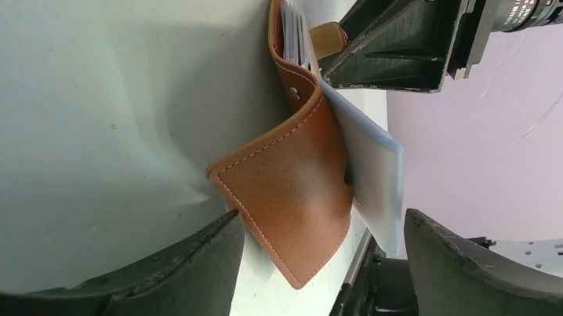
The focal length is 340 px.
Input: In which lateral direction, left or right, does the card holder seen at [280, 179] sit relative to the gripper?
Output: Left, as far as I can tell.
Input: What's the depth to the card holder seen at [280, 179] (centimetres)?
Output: The depth is 14.5 cm.
